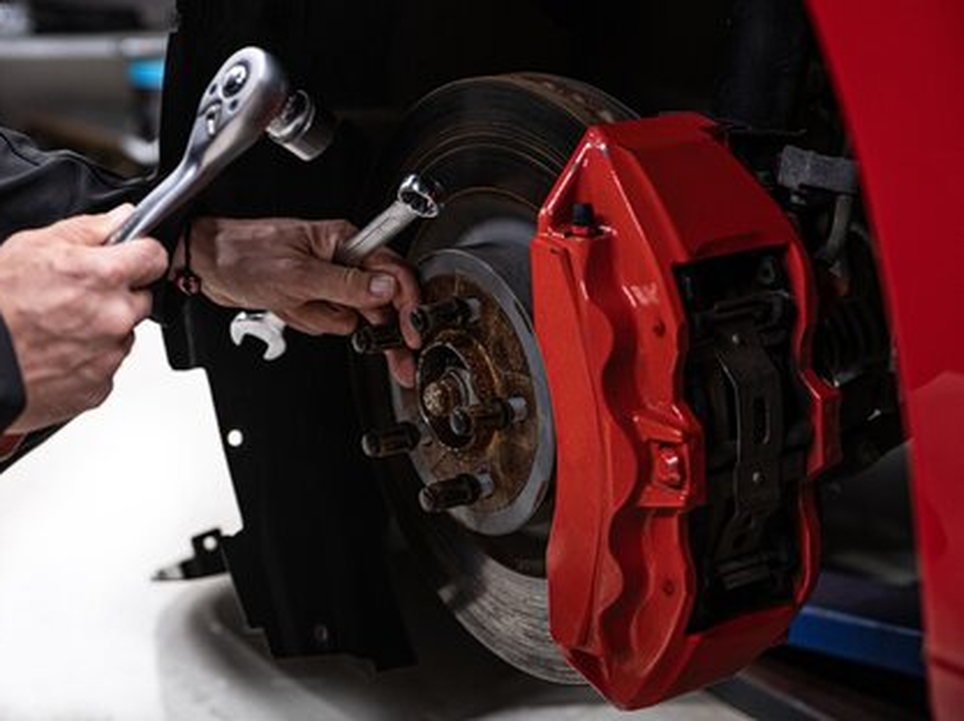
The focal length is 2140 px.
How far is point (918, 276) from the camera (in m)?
0.92
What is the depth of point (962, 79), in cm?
90.7
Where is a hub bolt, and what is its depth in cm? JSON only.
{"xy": [488, 417], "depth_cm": 121.9}
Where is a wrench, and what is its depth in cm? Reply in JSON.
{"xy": [234, 132], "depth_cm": 111.7}
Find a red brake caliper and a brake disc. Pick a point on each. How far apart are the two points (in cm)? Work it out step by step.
Red brake caliper: at (676, 410), depth ≈ 103.4 cm
Brake disc: at (484, 357), depth ≈ 122.9 cm
Offset across the image ≈ 8.2 cm
Depth offset = 122.9 - 103.4 = 19.5 cm
Straight-line distance = √(offset across the image² + depth offset²) = √(8.2² + 19.5²) = 21.2 cm
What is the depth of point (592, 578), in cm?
109.3
